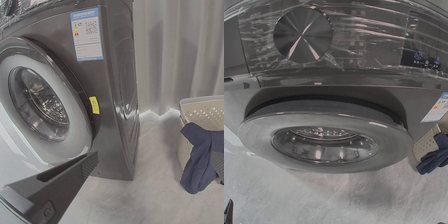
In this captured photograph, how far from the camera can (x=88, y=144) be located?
37.9cm

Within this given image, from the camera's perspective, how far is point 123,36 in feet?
1.18

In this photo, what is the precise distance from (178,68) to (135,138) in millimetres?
580

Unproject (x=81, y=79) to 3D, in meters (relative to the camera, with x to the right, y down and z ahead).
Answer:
(-0.079, -0.079, 0.308)

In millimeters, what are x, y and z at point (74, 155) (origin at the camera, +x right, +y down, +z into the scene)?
(-148, 167, 477)

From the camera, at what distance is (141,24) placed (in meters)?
0.63

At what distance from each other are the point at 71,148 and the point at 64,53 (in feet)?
1.08

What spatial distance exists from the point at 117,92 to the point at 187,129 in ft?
0.89

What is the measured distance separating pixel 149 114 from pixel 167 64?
1.508 feet

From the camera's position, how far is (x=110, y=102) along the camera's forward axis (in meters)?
0.32

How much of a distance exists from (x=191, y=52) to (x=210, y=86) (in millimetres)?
311

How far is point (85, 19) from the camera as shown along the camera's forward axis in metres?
0.22

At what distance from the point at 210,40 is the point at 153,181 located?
3.107 ft

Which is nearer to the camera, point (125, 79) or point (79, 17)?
point (79, 17)

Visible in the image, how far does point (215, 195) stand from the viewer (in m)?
0.40

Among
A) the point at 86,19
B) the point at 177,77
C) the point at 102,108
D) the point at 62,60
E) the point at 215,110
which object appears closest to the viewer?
the point at 86,19

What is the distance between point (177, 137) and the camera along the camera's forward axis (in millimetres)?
754

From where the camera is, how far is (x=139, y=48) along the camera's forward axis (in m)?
0.71

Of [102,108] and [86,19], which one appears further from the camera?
[102,108]

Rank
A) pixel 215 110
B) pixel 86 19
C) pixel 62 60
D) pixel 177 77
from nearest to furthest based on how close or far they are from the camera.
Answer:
pixel 86 19
pixel 62 60
pixel 215 110
pixel 177 77

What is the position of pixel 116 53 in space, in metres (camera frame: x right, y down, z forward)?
(0.005, -0.154, 0.305)

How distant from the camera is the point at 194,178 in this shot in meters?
0.35

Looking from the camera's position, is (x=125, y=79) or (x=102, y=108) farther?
(x=125, y=79)
